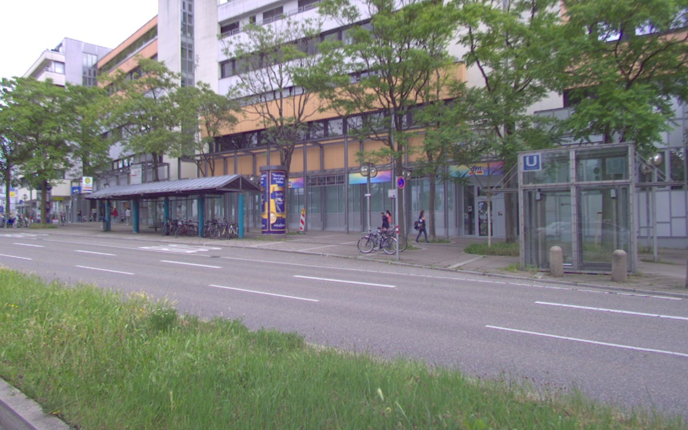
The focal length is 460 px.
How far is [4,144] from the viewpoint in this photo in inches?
1499

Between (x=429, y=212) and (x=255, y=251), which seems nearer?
(x=255, y=251)

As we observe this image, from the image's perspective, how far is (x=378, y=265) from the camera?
653 inches

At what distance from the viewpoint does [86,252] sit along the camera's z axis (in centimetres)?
1975

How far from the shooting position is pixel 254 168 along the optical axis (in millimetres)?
37945

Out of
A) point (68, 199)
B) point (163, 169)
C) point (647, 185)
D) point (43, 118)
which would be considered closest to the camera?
point (647, 185)

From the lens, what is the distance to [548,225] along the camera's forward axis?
15.6 m

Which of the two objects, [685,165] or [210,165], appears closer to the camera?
[685,165]

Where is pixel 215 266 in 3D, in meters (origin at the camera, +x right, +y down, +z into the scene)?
(-4.44, 1.72, 15.61)

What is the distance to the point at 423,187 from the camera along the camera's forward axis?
31.3 m

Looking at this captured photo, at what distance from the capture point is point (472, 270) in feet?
48.7

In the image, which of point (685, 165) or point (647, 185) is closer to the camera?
point (647, 185)

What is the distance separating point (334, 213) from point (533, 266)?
21.4m

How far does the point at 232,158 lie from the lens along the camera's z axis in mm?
39237

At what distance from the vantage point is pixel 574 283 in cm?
1239

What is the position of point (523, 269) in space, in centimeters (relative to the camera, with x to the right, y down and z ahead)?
(523, 156, 1427)

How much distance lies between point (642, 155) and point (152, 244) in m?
23.1

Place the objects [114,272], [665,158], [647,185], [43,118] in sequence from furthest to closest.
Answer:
[43,118]
[665,158]
[647,185]
[114,272]

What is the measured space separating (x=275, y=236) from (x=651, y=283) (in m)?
18.1

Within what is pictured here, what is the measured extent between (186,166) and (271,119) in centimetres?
1745

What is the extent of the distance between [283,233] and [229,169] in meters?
15.4

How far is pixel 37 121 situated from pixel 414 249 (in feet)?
112

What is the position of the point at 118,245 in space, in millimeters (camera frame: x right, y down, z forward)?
(-12697, 1660, 24945)
